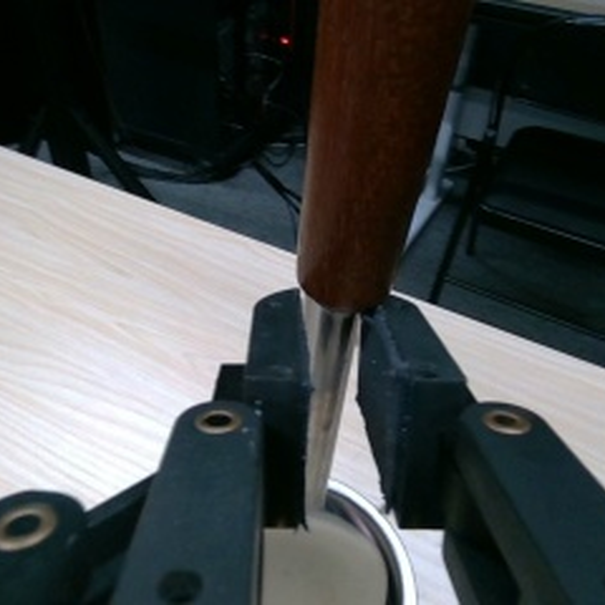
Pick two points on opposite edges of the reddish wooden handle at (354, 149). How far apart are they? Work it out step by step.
Actual span ≈ 1.7 cm
Endpoints: (310, 144), (431, 158)
Apparent span = √((431 - 310)² + (158 - 144)²) = 122 px
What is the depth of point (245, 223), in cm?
162.0
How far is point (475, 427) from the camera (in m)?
0.070
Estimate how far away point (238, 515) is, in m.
0.055
